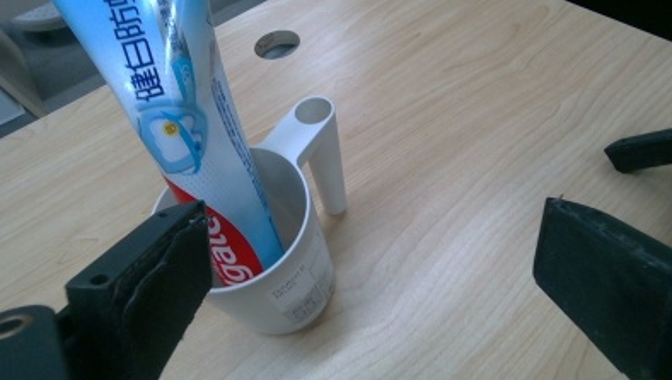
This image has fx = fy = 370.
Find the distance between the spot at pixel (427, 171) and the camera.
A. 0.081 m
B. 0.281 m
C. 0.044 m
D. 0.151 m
B. 0.281 m
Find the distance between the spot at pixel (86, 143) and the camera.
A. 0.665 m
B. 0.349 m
B. 0.349 m
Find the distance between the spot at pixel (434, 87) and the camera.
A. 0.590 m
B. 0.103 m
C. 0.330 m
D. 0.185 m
C. 0.330 m
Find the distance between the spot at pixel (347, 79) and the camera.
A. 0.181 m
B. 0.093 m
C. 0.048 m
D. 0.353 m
D. 0.353 m
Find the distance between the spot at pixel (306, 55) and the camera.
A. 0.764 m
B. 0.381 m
B. 0.381 m
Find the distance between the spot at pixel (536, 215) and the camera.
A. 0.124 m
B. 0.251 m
B. 0.251 m
